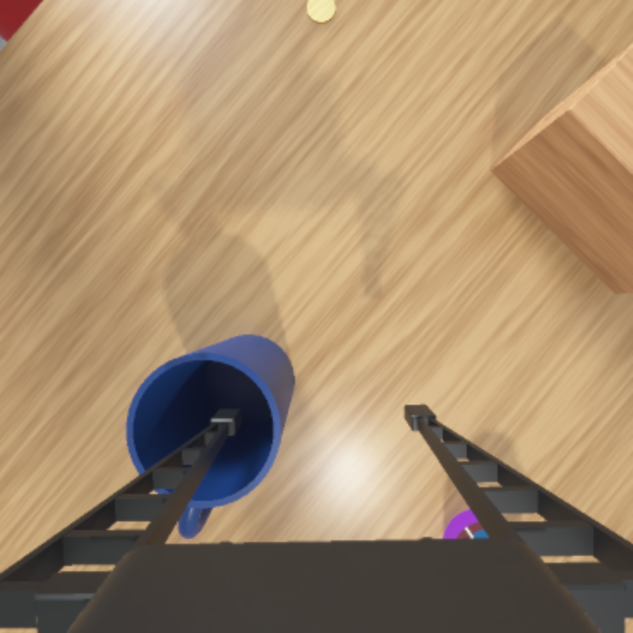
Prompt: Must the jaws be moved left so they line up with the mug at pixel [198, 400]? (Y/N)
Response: Y

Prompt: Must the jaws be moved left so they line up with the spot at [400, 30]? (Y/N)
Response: N

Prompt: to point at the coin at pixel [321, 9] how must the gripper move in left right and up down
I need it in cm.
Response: left 0.0, up 25.7

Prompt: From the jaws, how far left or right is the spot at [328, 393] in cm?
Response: right 0.5

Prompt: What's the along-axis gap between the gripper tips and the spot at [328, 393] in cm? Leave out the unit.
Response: 9.3

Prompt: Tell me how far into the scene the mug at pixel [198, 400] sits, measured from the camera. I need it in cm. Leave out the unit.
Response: 23.8

